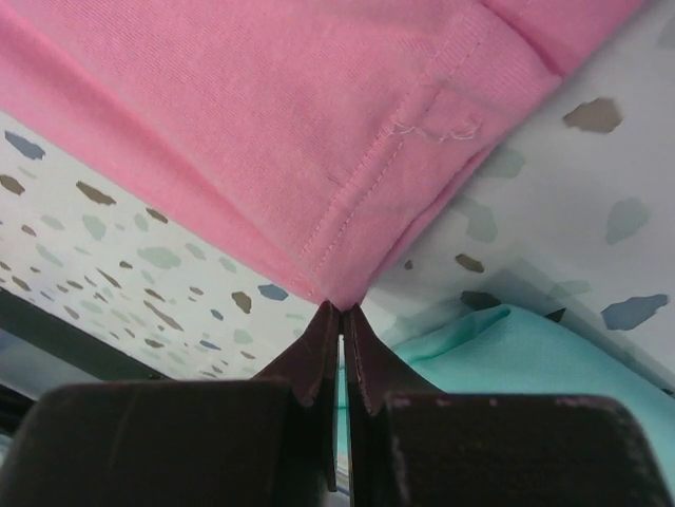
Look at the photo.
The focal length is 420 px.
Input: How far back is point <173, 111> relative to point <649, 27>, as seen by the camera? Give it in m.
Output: 0.046 meters.
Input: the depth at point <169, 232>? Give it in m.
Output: I'd say 0.185 meters.
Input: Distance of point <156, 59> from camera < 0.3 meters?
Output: yes
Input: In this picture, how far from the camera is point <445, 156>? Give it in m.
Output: 0.102 meters or so.
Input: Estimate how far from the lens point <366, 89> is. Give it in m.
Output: That's 0.101 meters.
